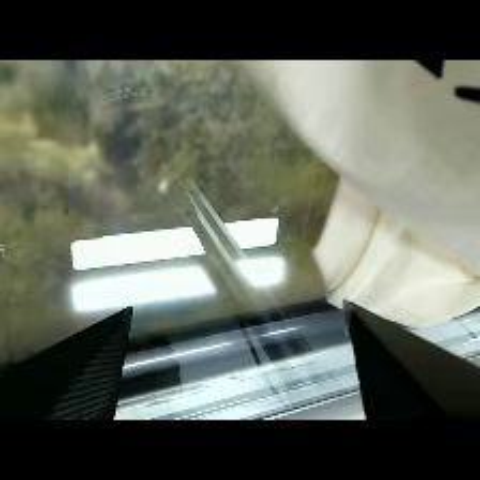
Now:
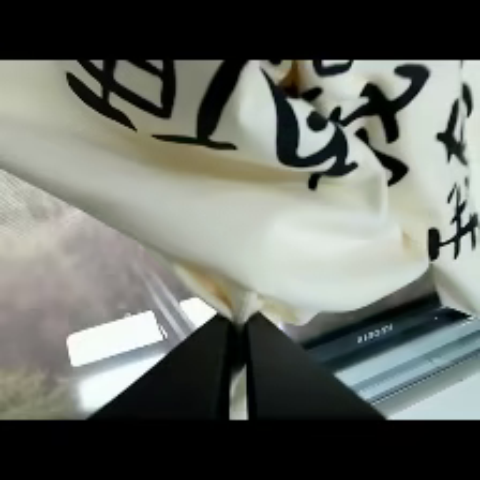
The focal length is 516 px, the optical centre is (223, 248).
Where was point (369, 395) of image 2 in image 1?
[465, 354]
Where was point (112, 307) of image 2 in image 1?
[254, 204]
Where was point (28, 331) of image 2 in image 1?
[160, 214]
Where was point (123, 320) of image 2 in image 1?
[260, 222]
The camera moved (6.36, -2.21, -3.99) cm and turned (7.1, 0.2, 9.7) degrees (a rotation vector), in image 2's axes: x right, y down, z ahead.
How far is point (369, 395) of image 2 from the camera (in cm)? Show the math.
Match in image 1: (465, 354)
Lens distortion: small
Without the rotation = (465, 354) rotated by (-7.1, -0.2, -9.7) degrees = (490, 378)
Parallax in x = 490 - 369 = 121 px
Pixels from centre = 490 - 223 = 267 px
Depth = (focal length × move right - pixels from centre × move ahead) / parallax = (516 × 6.36 - 267 × (-3.99)) / 121 = (3281.76 - (-1065.33)) / 121 = 4347.09 / 121 = 35.9 cm
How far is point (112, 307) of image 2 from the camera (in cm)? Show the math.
Match in image 1: (254, 204)
Lens distortion: small
Without the rotation = (254, 204) rotated by (-7.1, -0.2, -9.7) degrees = (250, 263)
Parallax in x = 250 - 112 = 138 px
Pixels from centre = 250 - 223 = 27 px
Depth = (focal length × move right - pixels from centre × move ahead) / parallax = (516 × 6.36 - 27 × (-3.99)) / 138 = (3281.76 - (-107.73)) / 138 = 3389.49 / 138 = 24.6 cm
